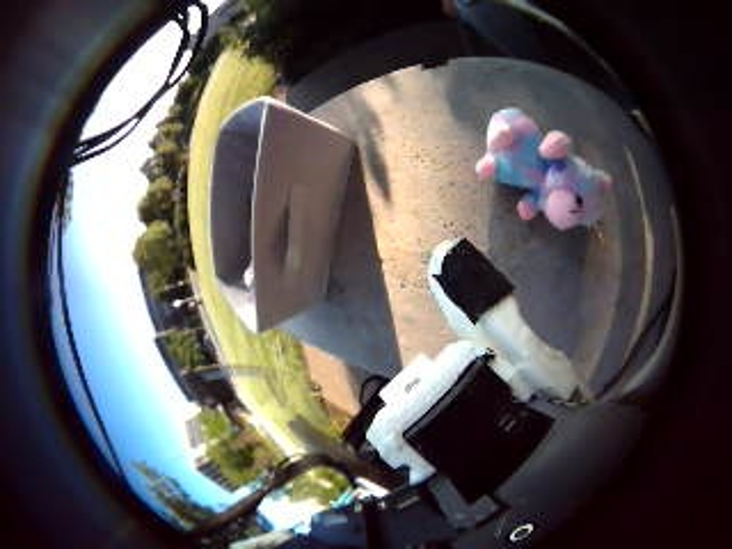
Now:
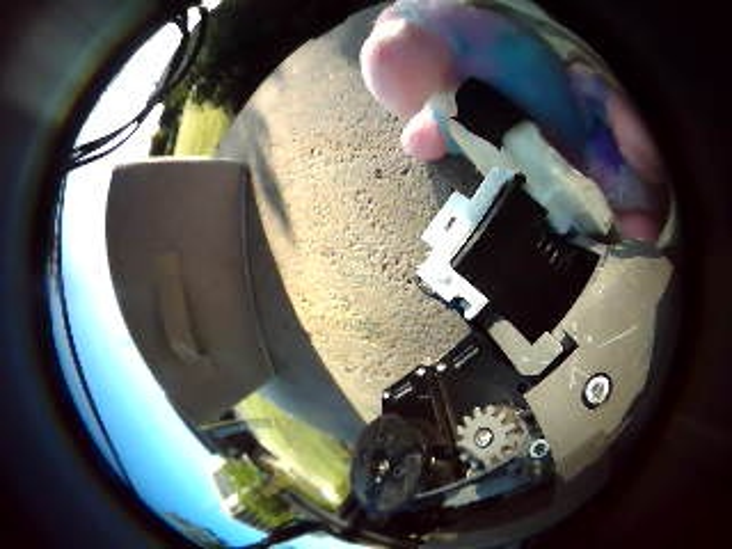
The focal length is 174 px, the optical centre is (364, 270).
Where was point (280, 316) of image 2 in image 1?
[358, 249]
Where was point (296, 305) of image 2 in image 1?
[379, 240]
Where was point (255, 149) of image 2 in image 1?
[365, 134]
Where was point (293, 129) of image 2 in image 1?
[404, 137]
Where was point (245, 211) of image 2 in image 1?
[349, 174]
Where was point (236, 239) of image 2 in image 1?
[339, 190]
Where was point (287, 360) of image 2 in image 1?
[346, 284]
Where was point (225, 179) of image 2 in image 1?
[343, 148]
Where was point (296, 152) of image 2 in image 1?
[404, 153]
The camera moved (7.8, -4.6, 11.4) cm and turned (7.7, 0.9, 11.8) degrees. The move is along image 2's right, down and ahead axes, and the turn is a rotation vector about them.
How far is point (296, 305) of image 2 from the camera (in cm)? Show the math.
In image 1: (379, 240)
Lens distortion: small
Corrected for the turn = (379, 240) rotated by (-7.7, -0.9, -11.8) degrees = (372, 261)
Disparity in x = 372 - 296 = 76 px
Pixels from centre = 372 - 364 = 8 px
Depth = (focal length * move right - pixels from centre * move ahead) / disparity = (174 * 7.8 - 8 * 11.4) / 76 = (1357.2 - 91.2) / 76 = 1266 / 76 = 16.7 cm
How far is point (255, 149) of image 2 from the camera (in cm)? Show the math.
In image 1: (365, 134)
Lens distortion: too large to triangulate
Depth ≈ 14.8 cm
